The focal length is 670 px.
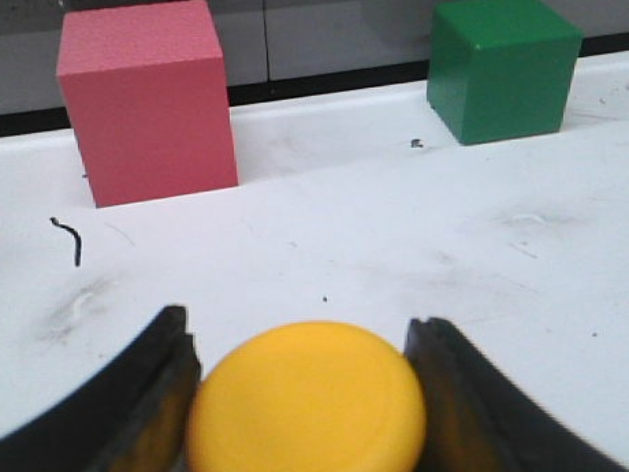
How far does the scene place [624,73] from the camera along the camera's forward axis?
35.4 cm

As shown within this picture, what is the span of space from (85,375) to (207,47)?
0.406ft

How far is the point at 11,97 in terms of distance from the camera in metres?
0.318

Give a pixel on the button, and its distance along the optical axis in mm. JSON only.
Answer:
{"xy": [305, 427], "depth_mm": 98}

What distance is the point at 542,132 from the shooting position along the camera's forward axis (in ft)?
1.010

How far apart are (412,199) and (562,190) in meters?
0.062

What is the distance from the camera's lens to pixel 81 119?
9.73 inches

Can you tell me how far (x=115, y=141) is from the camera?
0.257 meters

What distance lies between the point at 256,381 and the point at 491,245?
0.544 feet

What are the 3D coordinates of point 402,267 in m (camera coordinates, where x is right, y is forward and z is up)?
(0.032, 0.244, -0.011)

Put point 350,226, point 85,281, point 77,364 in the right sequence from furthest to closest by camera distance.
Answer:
point 350,226
point 85,281
point 77,364

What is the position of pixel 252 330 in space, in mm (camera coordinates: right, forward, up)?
(-20, 222, -31)

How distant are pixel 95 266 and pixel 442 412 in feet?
0.591

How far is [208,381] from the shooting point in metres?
0.108

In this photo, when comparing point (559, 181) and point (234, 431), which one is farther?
point (559, 181)

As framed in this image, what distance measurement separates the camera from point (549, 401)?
0.198 meters

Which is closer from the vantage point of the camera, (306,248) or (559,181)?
(306,248)

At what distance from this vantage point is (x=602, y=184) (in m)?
0.280
